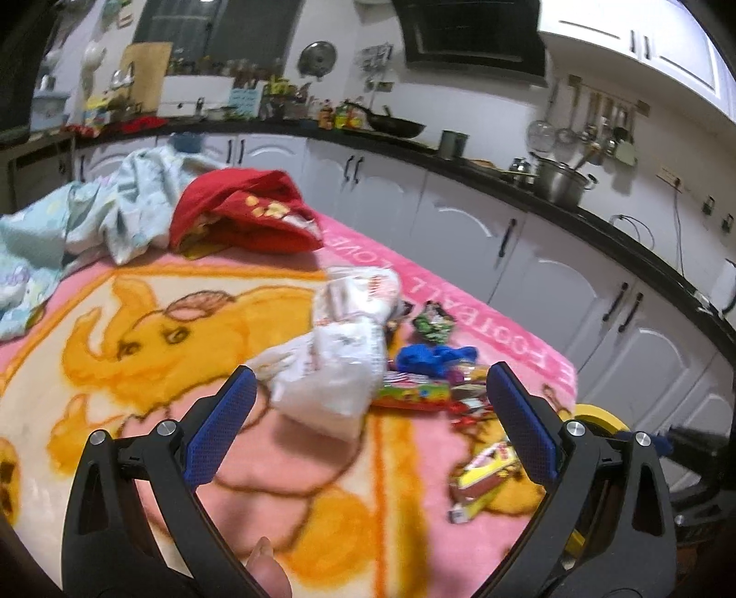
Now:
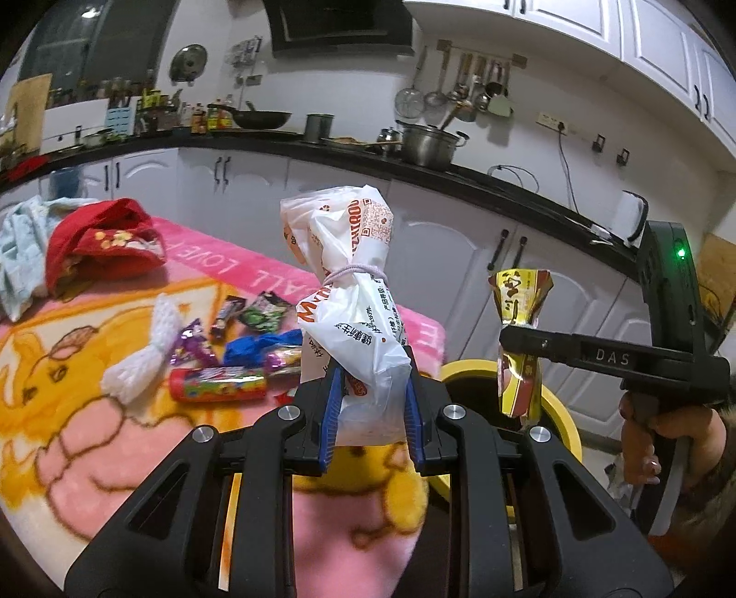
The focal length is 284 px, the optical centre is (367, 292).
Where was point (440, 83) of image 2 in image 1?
[571, 120]
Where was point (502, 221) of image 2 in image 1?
[624, 273]
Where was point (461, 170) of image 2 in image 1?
[585, 214]
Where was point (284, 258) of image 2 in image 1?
hidden
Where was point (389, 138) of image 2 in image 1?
[521, 169]
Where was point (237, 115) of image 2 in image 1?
[371, 118]
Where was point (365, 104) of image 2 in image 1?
[497, 130]
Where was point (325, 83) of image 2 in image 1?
[459, 102]
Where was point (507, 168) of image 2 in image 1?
[627, 219]
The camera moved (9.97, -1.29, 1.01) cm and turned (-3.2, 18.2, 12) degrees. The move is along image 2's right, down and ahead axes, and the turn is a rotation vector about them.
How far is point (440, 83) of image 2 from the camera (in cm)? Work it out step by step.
In image 1: (571, 120)
Lens distortion: too large to triangulate
Depth ~ 103.5 cm
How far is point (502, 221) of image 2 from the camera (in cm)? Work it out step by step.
In image 1: (624, 273)
Lens distortion: too large to triangulate
Depth ~ 69.8 cm
